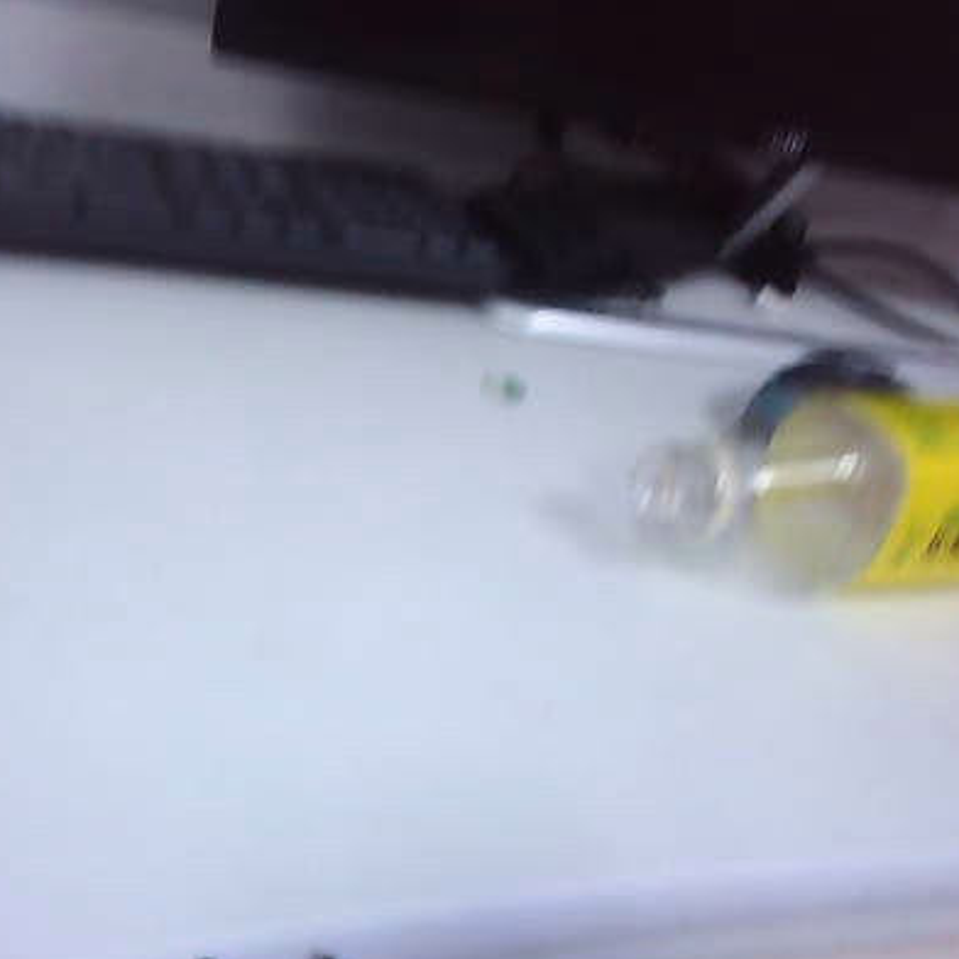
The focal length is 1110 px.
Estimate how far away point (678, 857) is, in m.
0.253
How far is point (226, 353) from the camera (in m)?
0.412
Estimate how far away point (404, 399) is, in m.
0.416
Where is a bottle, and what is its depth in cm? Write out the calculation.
Position in the image: (877, 488)
Edges: (859, 392), (859, 588)
Span in pixels = 588 - 392 = 196 px
Physical span ~ 6.3 cm
Depth = focal length * physical span / span in pixels = 1110 * 6.3 / 196 = 35.7 cm
